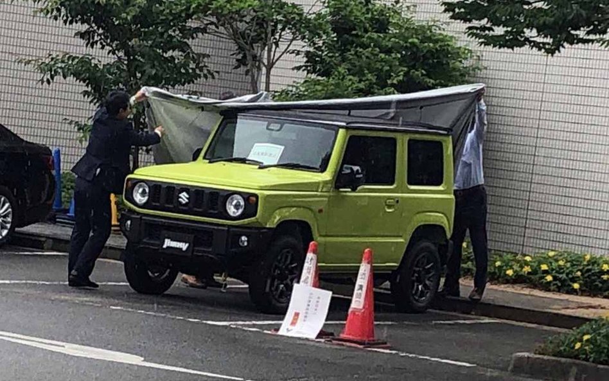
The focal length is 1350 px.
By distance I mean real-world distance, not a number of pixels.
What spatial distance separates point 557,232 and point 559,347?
303 inches

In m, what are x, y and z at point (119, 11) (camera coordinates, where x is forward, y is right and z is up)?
(17.72, -2.42, 2.34)

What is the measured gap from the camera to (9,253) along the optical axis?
16.3 metres

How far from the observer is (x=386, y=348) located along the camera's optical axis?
10898 mm

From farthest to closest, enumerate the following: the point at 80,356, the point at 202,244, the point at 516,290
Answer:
the point at 516,290 → the point at 202,244 → the point at 80,356

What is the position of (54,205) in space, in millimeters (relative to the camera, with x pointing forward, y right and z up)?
(19969, -3692, -228)

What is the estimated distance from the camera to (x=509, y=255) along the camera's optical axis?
1717 centimetres

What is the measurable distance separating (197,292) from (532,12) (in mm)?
5580

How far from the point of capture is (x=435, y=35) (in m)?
18.4

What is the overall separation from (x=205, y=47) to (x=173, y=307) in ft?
33.9

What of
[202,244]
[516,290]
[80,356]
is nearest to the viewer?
[80,356]

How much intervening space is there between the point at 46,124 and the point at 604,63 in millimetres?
9492

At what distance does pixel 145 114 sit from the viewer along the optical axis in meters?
16.0

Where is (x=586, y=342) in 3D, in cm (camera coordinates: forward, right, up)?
(1008, 210, -113)

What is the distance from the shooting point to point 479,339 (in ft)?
40.6

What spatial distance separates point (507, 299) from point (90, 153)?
491 centimetres

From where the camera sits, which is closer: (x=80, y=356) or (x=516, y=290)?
(x=80, y=356)

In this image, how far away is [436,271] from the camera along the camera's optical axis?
46.6ft

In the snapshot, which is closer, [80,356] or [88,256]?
[80,356]

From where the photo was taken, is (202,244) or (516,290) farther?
(516,290)

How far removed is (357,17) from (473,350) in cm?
746

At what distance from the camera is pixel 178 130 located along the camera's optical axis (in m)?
14.6

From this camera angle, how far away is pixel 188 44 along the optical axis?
62.4 feet
